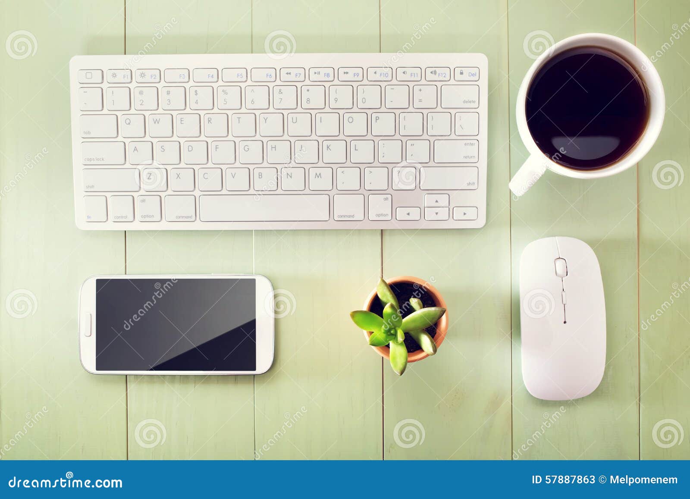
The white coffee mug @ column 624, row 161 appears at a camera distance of 298 millimeters.
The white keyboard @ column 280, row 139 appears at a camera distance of 331 millimeters.
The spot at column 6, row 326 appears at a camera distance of 350 millimeters.
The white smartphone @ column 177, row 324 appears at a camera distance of 337 millimeters.
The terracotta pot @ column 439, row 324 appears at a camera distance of 311 millimeters.
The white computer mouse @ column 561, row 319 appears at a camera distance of 323 millimeters.
